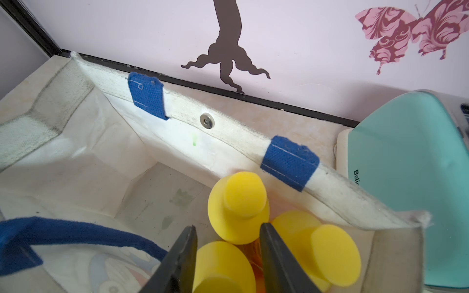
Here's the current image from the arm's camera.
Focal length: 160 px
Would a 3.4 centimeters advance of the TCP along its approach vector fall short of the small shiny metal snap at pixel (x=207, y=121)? Yes
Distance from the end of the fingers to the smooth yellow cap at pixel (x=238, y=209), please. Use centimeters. 1.4 centimeters
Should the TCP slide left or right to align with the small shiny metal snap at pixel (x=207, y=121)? Left
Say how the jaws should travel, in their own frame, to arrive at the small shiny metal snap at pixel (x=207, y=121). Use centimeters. 2.1 centimeters left, 3.5 centimeters up, 8.2 centimeters forward
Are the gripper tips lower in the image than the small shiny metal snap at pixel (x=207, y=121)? Yes
